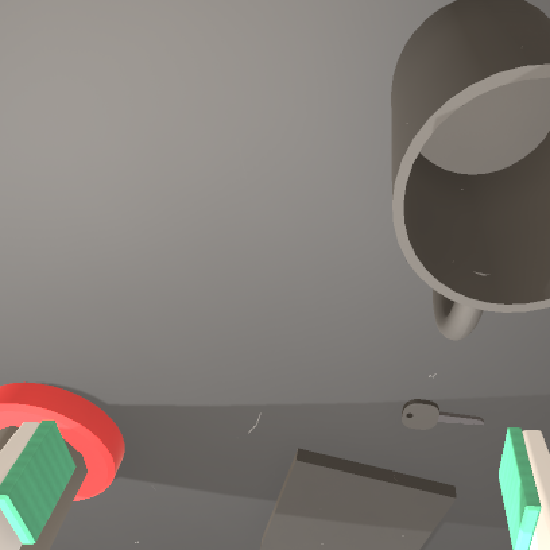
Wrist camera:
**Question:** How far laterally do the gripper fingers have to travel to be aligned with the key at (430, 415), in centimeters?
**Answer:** About 4.9 cm to the right.

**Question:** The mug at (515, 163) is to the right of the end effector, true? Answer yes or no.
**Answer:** Yes

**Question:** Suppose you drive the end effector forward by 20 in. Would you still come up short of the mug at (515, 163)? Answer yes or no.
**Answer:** No

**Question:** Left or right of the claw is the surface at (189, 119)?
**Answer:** Looks like left.

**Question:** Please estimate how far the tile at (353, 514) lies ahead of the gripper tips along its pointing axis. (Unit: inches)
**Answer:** 6.4 in.

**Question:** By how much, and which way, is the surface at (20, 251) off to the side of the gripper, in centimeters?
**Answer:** Close to 15.7 cm to the left.

